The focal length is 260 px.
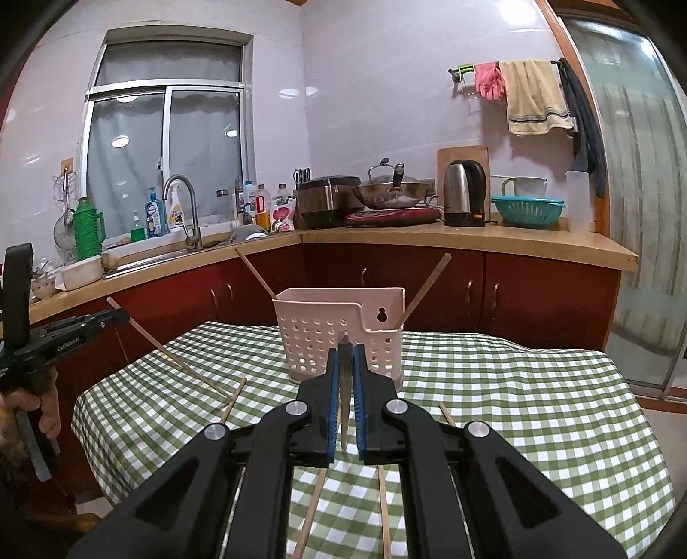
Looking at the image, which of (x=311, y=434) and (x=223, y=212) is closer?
(x=311, y=434)

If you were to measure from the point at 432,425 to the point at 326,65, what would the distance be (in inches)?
80.97

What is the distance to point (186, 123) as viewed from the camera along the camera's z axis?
1191 millimetres

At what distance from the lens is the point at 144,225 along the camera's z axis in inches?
41.13

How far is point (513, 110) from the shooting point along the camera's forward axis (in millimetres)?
719

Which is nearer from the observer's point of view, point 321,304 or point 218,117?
point 321,304

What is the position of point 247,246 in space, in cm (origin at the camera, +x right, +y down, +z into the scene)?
(-34.9, -15.7, 89.3)

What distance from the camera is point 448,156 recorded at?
3.426 ft

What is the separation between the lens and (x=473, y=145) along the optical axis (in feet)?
3.159

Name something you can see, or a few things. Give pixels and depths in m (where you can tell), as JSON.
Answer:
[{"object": "red-fronted kitchen counter", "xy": [472, 239], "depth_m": 0.587}, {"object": "table", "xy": [536, 413], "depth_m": 0.261}, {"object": "pink perforated utensil holder", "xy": [326, 339], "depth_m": 0.361}, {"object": "chopstick", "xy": [344, 400]}]

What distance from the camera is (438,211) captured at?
1033 mm

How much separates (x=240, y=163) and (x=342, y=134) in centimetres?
69.5

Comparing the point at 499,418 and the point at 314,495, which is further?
the point at 499,418

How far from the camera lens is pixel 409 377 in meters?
0.399

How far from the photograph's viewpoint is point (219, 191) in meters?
1.330

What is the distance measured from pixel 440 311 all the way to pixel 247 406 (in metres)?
0.569

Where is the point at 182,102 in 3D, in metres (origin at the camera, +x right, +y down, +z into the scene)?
(-1.043, -1.206, 1.121)

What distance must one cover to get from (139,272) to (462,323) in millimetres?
957
